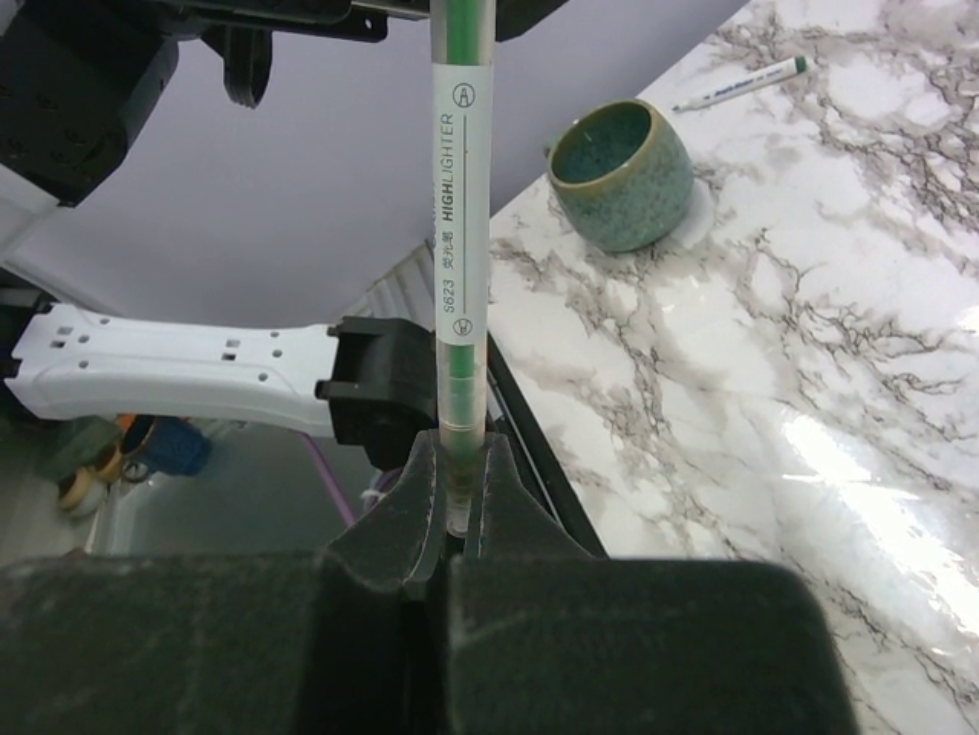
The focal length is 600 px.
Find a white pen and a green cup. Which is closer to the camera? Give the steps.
White pen: pixel (797, 65), depth ~ 49.1 cm
Green cup: pixel (620, 172), depth ~ 42.8 cm
Compare the depths: 42.8 < 49.1
Closer to the camera: green cup
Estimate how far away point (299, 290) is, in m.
0.68
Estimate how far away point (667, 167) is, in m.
0.44
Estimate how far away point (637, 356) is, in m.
0.45
